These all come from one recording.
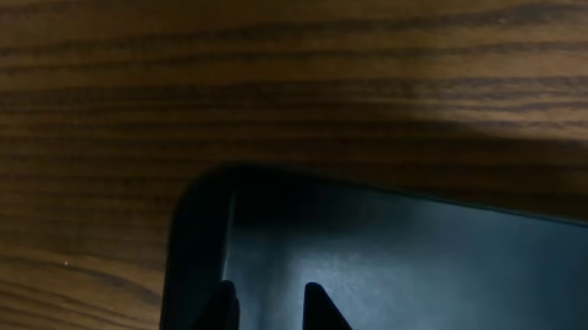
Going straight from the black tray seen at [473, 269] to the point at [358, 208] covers 5.0 cm.
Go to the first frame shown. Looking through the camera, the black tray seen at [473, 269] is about 15.7 cm away.
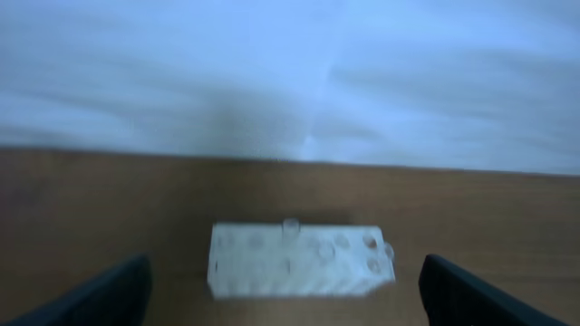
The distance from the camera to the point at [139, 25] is 28.0 cm.
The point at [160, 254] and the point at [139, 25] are 25.7 cm apart.
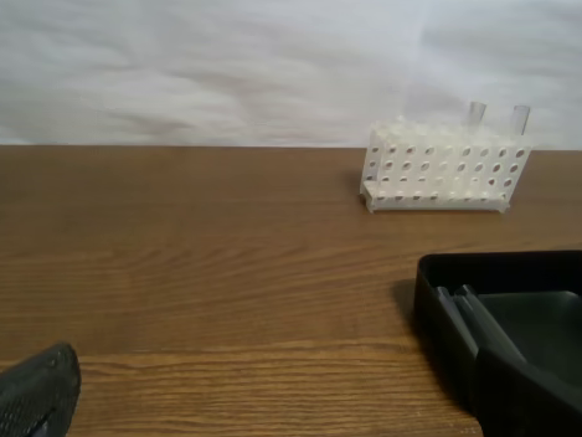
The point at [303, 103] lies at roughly 60.2 cm from the camera.
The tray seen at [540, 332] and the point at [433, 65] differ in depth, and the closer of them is the tray seen at [540, 332].
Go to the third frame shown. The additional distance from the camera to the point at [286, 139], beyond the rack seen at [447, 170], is 15.7 cm.
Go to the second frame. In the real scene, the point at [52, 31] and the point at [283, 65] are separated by 23.0 cm, point to point.
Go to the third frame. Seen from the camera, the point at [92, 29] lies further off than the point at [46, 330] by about 21.3 cm.
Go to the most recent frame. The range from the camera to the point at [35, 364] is 7.9 cm.
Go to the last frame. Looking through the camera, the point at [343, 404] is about 26.8 cm away.
